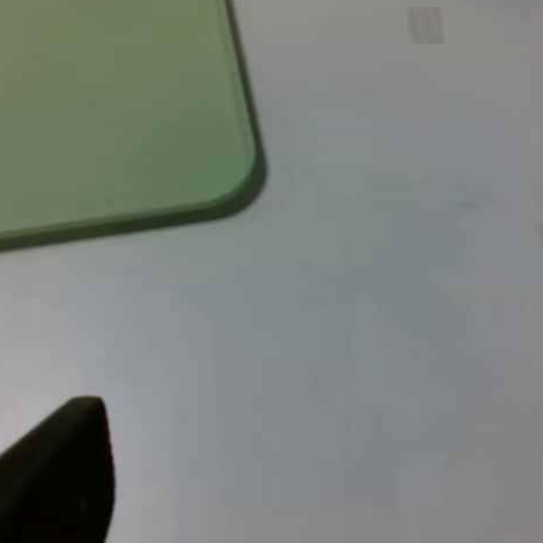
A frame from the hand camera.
Q1. Along the approach axis, how far is the tray at (x=81, y=105) ahead of the jaws? Answer in centimetres.
A1. 24.7cm more.

Q2. The tray at (x=81, y=105), relative to the gripper: left side or right side?
A2. From what I can see, left.

Q3. How should the TCP move vertically in its camera image, up or down, to point straight at the tray at (x=81, y=105)?
A3. Go up to aim at the tray at (x=81, y=105).

